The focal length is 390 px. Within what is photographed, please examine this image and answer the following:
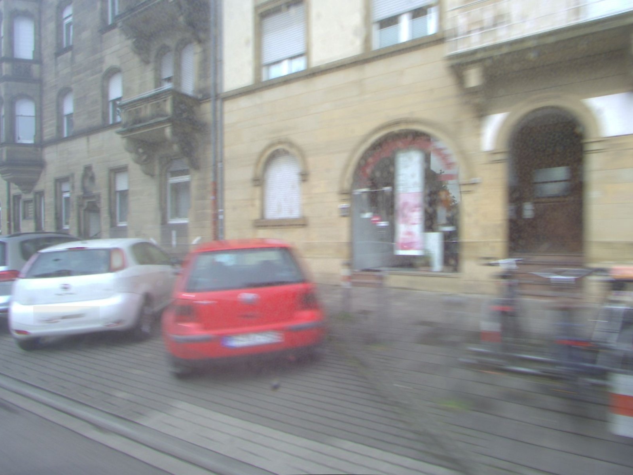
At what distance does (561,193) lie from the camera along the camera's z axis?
9447 millimetres

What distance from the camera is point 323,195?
9.96 m

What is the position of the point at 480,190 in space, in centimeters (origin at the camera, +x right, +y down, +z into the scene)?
(336, -93, 786)

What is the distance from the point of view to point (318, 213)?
33.0 ft

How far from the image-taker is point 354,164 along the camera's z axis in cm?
947

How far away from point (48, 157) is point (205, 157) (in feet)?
33.8

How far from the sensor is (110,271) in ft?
17.9

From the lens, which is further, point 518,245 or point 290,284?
point 518,245

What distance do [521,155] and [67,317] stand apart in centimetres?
1024

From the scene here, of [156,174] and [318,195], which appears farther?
[156,174]

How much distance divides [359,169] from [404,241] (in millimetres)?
2237

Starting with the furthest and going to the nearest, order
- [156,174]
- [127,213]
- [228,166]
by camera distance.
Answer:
[127,213]
[156,174]
[228,166]

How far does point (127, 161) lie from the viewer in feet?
48.4

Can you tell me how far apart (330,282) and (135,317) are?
5134 millimetres

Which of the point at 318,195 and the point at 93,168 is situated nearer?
the point at 318,195

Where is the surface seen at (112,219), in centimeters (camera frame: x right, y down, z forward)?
(-786, -67, 1535)

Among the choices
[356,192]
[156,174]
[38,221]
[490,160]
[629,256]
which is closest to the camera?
[629,256]

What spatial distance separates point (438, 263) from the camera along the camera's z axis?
913cm

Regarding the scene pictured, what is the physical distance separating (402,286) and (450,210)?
196cm

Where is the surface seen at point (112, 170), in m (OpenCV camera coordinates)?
(-7.91, -2.48, 15.49)

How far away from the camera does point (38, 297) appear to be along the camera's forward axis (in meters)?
5.31

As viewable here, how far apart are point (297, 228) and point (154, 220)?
619cm

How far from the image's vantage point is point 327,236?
988 cm
